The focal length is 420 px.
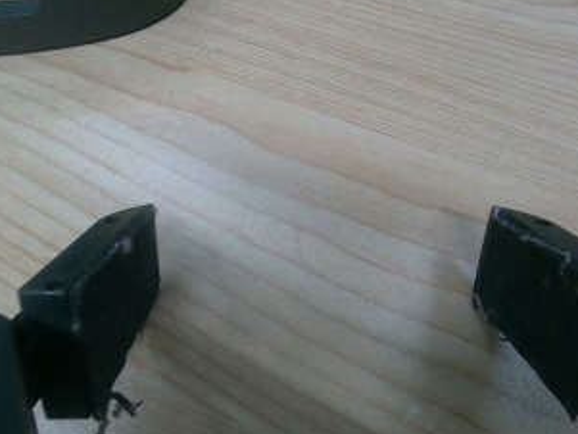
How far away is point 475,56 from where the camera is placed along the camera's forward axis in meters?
0.192

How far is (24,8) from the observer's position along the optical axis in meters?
0.178

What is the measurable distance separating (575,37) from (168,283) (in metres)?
0.214

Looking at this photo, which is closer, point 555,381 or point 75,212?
point 555,381

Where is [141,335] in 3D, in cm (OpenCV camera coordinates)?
(-4.6, 3.7, 13.0)

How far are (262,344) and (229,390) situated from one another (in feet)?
0.054

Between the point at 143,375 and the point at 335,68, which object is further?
the point at 335,68

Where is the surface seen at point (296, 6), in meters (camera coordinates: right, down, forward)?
(0.004, -0.106, 0.208)

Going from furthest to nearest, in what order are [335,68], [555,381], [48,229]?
[335,68], [48,229], [555,381]

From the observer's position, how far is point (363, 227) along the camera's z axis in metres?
0.149

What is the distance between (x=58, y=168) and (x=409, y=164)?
138mm

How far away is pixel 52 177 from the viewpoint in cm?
15.9

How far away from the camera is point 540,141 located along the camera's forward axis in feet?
0.555

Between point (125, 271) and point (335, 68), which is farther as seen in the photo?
point (335, 68)

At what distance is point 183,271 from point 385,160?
8.7 centimetres

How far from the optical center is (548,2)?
21.0 centimetres

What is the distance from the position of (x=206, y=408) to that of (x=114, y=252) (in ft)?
0.213

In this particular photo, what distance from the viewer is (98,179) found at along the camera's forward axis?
15.8cm

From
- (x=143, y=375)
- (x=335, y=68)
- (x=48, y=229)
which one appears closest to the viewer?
(x=143, y=375)

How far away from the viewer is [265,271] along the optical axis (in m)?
0.141

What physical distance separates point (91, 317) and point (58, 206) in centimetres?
9.9

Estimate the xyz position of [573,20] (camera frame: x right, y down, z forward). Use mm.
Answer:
(137, -95, 204)

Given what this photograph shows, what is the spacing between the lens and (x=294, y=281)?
0.458 feet
